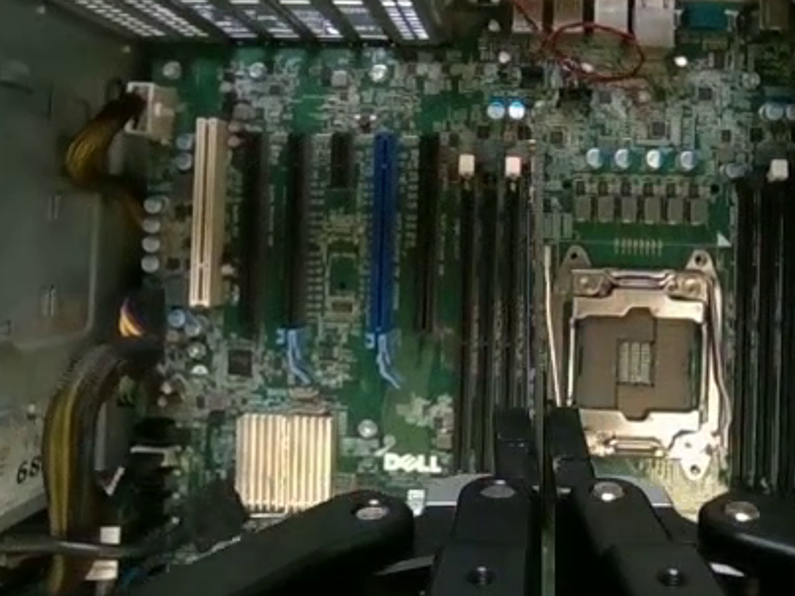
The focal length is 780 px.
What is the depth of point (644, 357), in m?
0.348
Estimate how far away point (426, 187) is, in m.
0.350
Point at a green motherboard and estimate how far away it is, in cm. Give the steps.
Pixel: (408, 201)
Opposite edges: (153, 288), (758, 232)
Size in the image = √((758 − 153)² + (288 − 232)²) = 608 px
True size ≈ 27.9 cm
Depth = focal length × true size ÷ size in the image = 780 × 27.9 ÷ 608 = 35.8 cm
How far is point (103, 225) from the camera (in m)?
0.344
